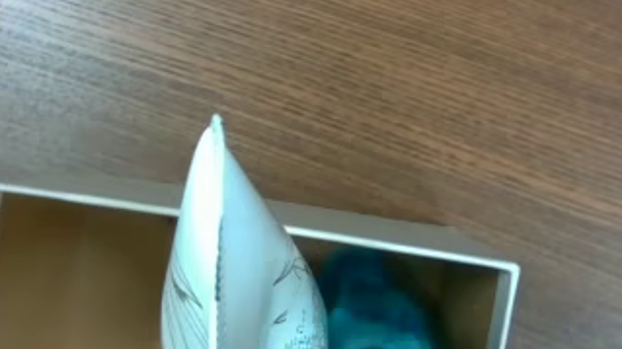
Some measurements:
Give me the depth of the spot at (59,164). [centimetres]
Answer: I'd estimate 31.3 cm.
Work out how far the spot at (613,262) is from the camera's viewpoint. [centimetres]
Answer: 31.1 cm.
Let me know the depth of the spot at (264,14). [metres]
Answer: 0.310 m, roughly.
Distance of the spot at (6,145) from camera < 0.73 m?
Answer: Yes.
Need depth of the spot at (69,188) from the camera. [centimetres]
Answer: About 23.7 cm from the camera.
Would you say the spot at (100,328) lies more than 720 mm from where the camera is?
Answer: No.
